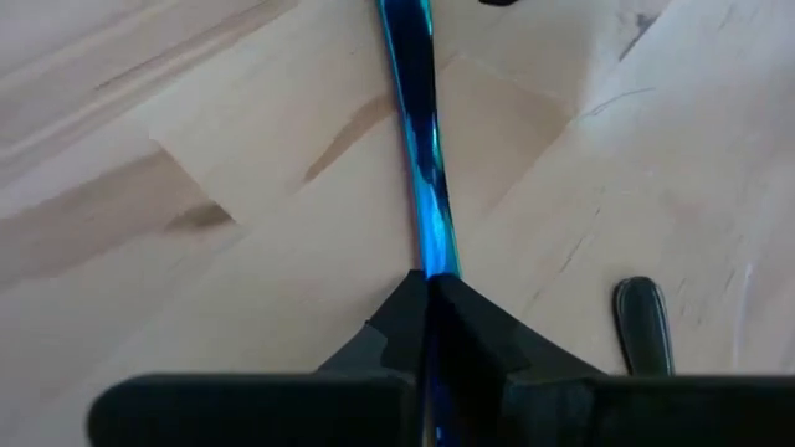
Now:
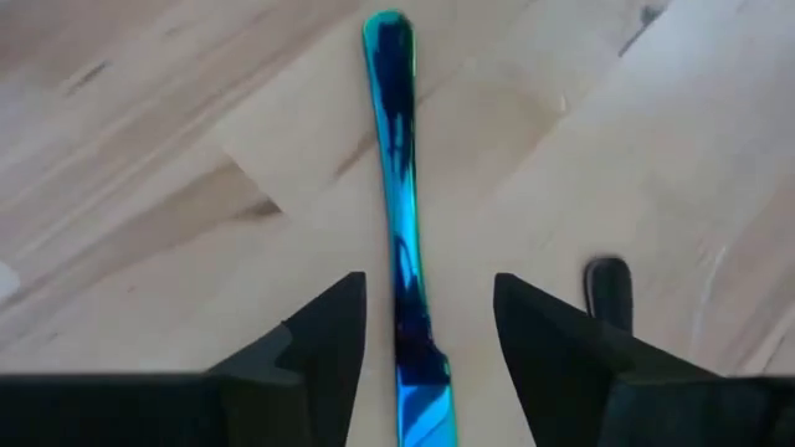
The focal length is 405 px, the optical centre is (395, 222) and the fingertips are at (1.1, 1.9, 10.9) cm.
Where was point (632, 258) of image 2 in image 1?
[661, 278]
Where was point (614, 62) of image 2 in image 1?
[615, 68]
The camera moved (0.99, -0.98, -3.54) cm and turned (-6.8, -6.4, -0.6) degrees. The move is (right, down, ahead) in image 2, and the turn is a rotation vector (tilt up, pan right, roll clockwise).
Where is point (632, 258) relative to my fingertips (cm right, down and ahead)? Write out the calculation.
Same point in image 1: (661, 278)
Lens distortion: small
Without the rotation = (661, 278) rotated by (6.8, 6.4, 0.6) degrees = (728, 235)
Shift in x = 728 - 632 = 96 px
Pixels from centre = 728 - 395 = 333 px
Depth = (focal length * move right - pixels from centre * move ahead) / shift = (405 * 0.99 - 333 * (-3.54)) / 96 = (400.95 - (-1178.82)) / 96 = 1579.77 / 96 = 16.5 cm
Right of the camera = (x - centre x) * depth / focal length = (632 - 395) * 16.5 / 405 = 9.7 cm
Down from the camera = (y - centre y) * depth / focal length = (258 - 222) * 16.5 / 405 = 1.5 cm
From the fingertips = (right, down, depth) - fingertips = (9.7, 1.5, 16.5) - (1.1, 1.9, 10.9) = (8.6, -0.4, 5.6) cm
If I closed now, would that point be between the fingertips? no
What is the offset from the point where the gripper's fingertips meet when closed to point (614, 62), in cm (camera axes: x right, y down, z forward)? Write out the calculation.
Same point in image 1: (615, 68)
Lens distortion: small
Without the rotation = (615, 68) rotated by (6.8, 6.4, 0.6) degrees = (695, -1)
Shift in x = 695 - 614 = 81 px
Pixels from centre = 695 - 395 = 300 px
Depth = (focal length * move right - pixels from centre * move ahead) / shift = (405 * 0.99 - 300 * (-3.54)) / 81 = (400.95 - (-1062)) / 81 = 1462.95 / 81 = 18.1 cm
Right of the camera ≈ 10.0 cm
Down from the camera ≈ -7.2 cm
From the fingertips = (right, down, depth) - fingertips = (10.0, -7.2, 18.1) - (1.1, 1.9, 10.9) = (8.9, -9.1, 7.2) cm
If I closed now, would that point be between the fingertips? no
